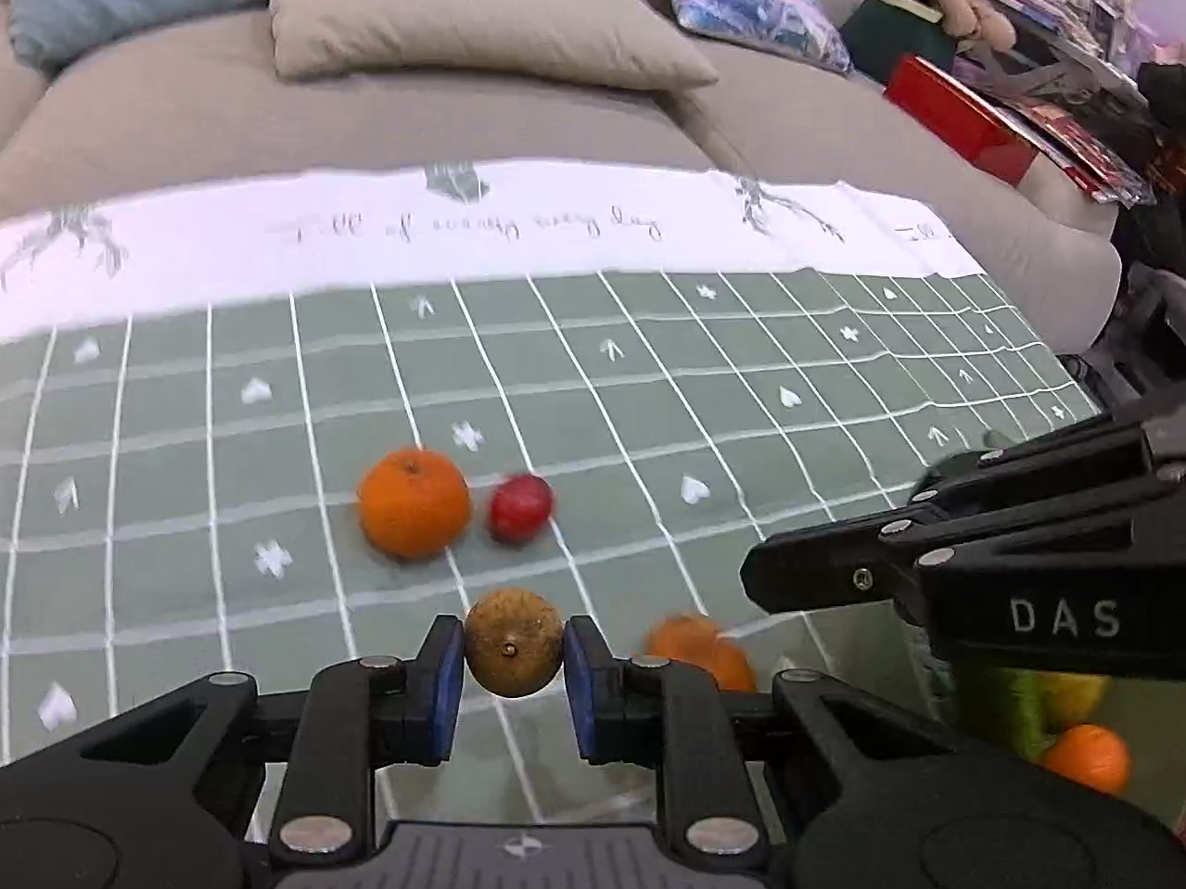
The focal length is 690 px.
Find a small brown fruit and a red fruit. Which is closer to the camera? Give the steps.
Small brown fruit: pixel (512, 654), depth ≈ 15.0 cm
Red fruit: pixel (519, 506), depth ≈ 27.7 cm
Depths: 15.0 < 27.7
Closer: small brown fruit
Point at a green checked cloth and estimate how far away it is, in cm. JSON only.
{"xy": [148, 500], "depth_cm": 26.9}
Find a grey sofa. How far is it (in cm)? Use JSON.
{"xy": [352, 92], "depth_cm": 54.7}
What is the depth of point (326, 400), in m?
0.323
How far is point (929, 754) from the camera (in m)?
0.070
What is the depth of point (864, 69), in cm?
101.7
